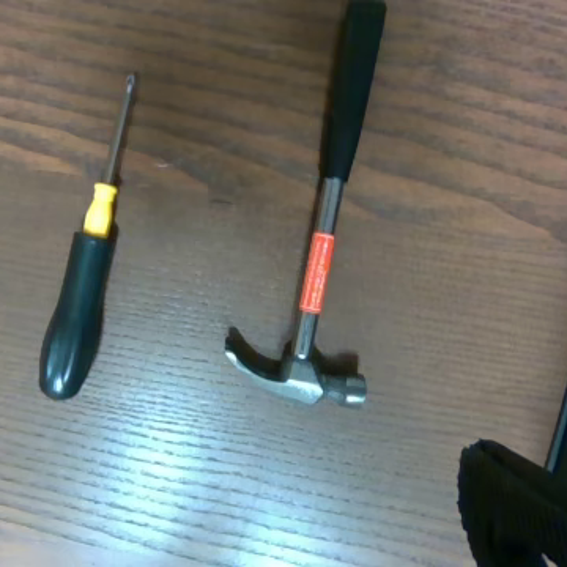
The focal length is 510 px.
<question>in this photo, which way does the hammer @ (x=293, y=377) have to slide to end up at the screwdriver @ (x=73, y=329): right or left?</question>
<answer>left</answer>
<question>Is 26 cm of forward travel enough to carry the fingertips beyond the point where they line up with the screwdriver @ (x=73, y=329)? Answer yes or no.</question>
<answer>yes</answer>
